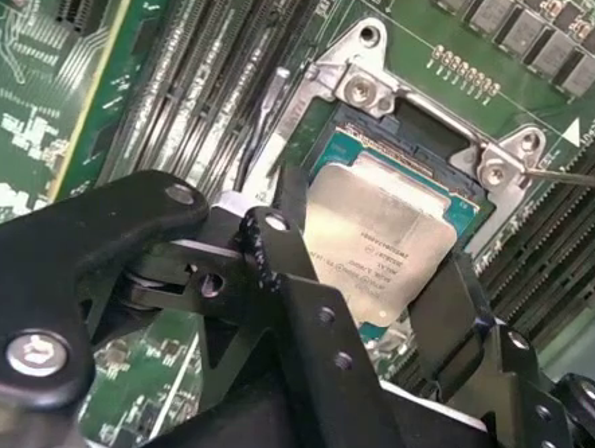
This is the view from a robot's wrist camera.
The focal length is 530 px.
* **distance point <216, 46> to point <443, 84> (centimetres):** 6.4
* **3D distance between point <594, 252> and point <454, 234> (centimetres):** 6.3
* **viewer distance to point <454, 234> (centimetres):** 14.0
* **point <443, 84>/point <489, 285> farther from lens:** point <489, 285>
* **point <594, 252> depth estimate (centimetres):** 16.8
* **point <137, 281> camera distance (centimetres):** 10.0
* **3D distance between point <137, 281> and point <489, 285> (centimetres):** 12.2
